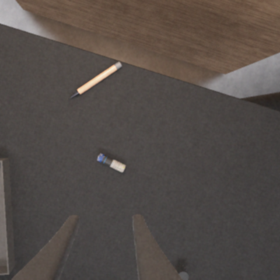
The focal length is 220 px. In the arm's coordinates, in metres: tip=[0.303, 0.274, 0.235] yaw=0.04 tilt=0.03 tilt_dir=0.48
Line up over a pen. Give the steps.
Pen: pixel (96, 79)
Spot straight below the gripper: (111, 153)
Offset right in the image ≈ -0.024 m
Offset up in the image ≈ 0.130 m
Image right, in the arm's axes = (cos(yaw), sin(yaw)) = (cos(0.04), sin(0.04)) = (0.999, 0.040)
Image up, in the arm's axes = (-sin(yaw), cos(yaw)) = (-0.040, 0.999)
Move = offset right × image right + offset up × image up = -0.024 × (0.999, 0.040) + 0.130 × (-0.040, 0.999) = (-0.029, 0.129) m
New position = tip + move = (0.303, 0.274) + (-0.029, 0.129) = (0.274, 0.403) m
Length of the move = √((-0.029)² + 0.129²) = 0.132 m
Lined up before moving (within 0.02 m)? 0.132 ≥ 0.02, so no
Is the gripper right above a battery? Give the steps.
Battery: pixel (111, 162)
Spot straight below the gripper: (111, 153)
Offset right in the image ≈ 0.000 m
Offset up in the image ≈ -0.014 m
Image right, in the arm's axes = (cos(yaw), sin(yaw)) = (cos(0.04), sin(0.04)) = (0.999, 0.040)
Image up, in the arm's axes = (-sin(yaw), cos(yaw)) = (-0.040, 0.999)
Move = offset right × image right + offset up × image up = 0.000 × (0.999, 0.040) + (-0.014) × (-0.040, 0.999) = (0.001, -0.014) m
New position = tip + move = (0.303, 0.274) + (0.001, -0.014) = (0.304, 0.260) m
Length of the move = √(0.001² + (-0.014)²) = 0.014 m
Lined up (within 0.02 m)? 0.014 < 0.02, so yes
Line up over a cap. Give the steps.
Cap: pixel (182, 271)
Spot straight below the gripper: (111, 153)
Offset right in the image ≈ 0.127 m
Offset up in the image ≈ -0.215 m
Image right, in the arm's axes = (cos(yaw), sin(yaw)) = (cos(0.04), sin(0.04)) = (0.999, 0.040)
Image up, in the arm's axes = (-sin(yaw), cos(yaw)) = (-0.040, 0.999)
Move = offset right × image right + offset up × image up = 0.127 × (0.999, 0.040) + (-0.215) × (-0.040, 0.999) = (0.135, -0.210) m
New position = tip + move = (0.303, 0.274) + (0.135, -0.210) = (0.438, 0.064) m
Length of the move = √(0.135² + (-0.210)²) = 0.250 m
Lined up before moving (within 0.02 m)? 0.250 ≥ 0.02, so no
